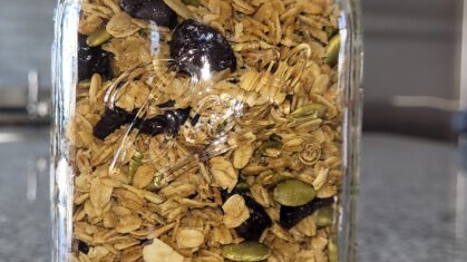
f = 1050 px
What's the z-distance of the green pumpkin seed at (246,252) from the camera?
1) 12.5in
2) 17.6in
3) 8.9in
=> 1)
